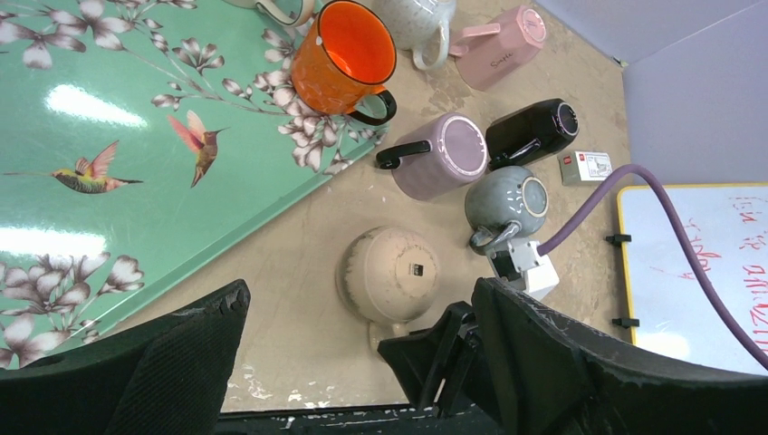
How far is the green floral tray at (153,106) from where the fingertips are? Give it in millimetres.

310

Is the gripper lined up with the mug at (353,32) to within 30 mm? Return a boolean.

false

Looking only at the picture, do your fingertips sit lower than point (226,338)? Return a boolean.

false

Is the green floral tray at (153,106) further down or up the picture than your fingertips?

up

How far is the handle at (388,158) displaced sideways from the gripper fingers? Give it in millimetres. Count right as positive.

6

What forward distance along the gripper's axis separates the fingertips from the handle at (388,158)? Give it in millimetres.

263

